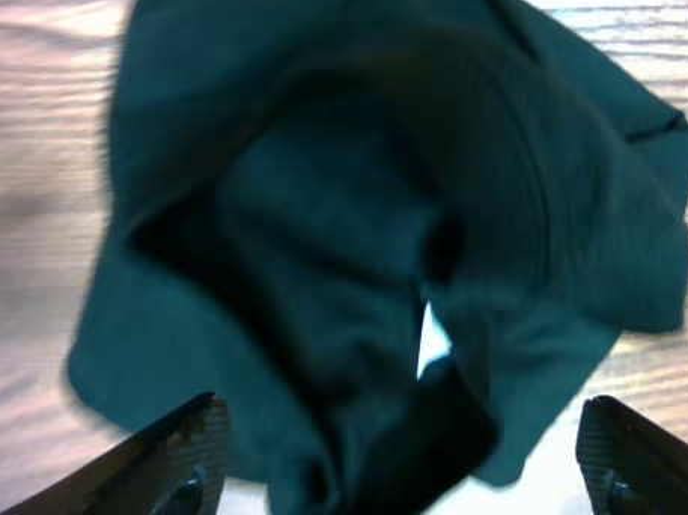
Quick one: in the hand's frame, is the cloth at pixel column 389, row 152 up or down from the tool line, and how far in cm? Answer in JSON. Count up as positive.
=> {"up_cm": 2.1}
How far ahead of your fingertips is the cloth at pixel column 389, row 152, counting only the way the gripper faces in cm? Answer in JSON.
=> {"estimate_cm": 12.7}
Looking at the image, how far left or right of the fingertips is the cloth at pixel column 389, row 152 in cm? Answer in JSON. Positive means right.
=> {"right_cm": -0.7}
